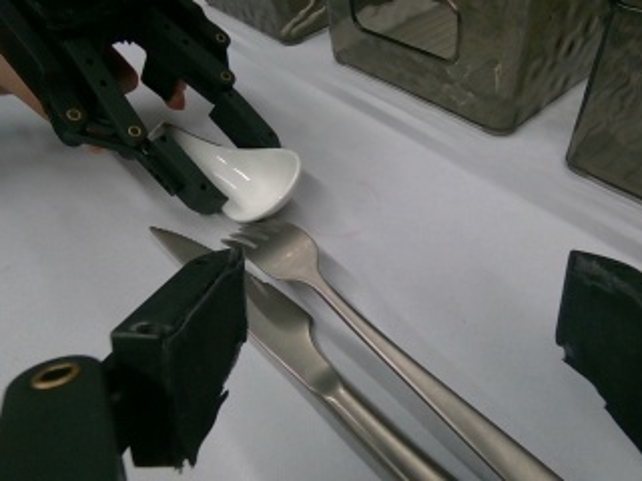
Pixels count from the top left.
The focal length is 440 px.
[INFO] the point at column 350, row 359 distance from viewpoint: 15.9 cm
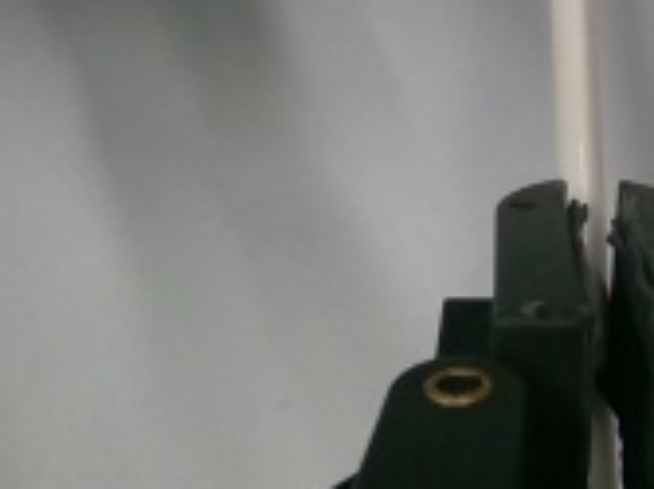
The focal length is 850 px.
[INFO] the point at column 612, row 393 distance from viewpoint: 8.4 cm
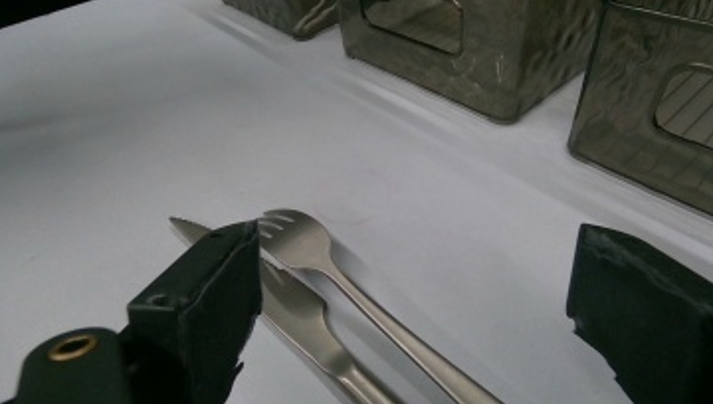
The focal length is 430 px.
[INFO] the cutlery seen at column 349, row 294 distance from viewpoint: 17.5 cm
